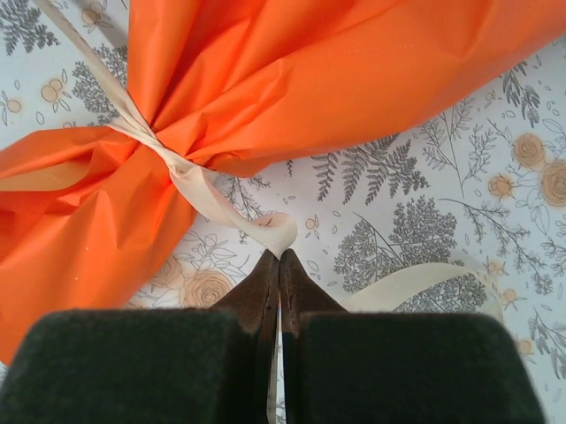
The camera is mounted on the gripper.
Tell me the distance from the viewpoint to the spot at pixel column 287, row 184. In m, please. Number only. 0.261
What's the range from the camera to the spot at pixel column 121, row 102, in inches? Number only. 7.8
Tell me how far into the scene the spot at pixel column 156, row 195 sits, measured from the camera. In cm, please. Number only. 20.1
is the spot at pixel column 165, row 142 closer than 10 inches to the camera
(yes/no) Yes
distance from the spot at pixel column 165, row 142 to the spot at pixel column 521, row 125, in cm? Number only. 28.0
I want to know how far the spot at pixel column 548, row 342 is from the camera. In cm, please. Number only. 29.8
